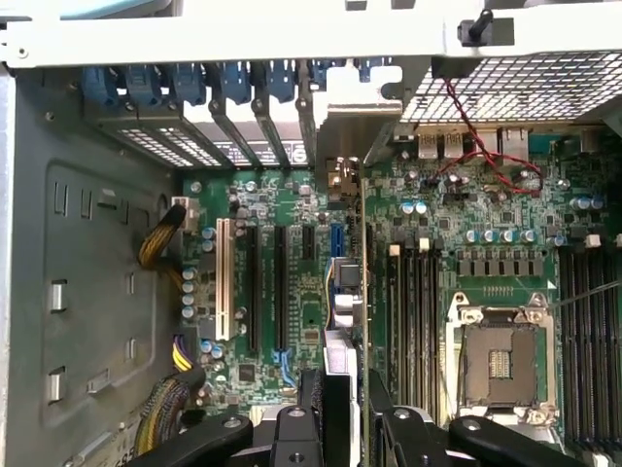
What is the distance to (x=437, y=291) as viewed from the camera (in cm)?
27.1

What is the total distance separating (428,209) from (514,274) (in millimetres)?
76

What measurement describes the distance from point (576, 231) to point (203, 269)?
0.885ft

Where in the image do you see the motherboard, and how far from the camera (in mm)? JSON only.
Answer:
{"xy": [486, 223], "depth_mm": 278}

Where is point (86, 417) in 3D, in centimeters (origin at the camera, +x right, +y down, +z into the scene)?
(-10.9, 8.8, 18.5)

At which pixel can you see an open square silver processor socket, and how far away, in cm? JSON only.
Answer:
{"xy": [498, 360], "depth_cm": 27.2}

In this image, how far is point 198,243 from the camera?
0.938 feet

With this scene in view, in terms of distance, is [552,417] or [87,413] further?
[552,417]

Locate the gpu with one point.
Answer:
(362,282)

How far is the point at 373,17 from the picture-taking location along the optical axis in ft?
0.439

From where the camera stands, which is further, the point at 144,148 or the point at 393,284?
the point at 393,284

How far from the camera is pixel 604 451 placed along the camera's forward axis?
0.846ft

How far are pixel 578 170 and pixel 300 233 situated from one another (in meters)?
0.208

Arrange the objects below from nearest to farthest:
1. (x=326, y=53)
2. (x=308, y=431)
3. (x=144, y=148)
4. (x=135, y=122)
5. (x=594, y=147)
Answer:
(x=308, y=431), (x=326, y=53), (x=135, y=122), (x=144, y=148), (x=594, y=147)

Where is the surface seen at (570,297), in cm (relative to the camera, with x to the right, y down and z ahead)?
(18.4, 4.2, 26.9)

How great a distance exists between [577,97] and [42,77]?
26.1 cm

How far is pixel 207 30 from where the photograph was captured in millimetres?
136

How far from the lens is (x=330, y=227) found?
0.277m

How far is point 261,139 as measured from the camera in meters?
0.219

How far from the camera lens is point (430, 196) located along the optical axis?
11.04 inches
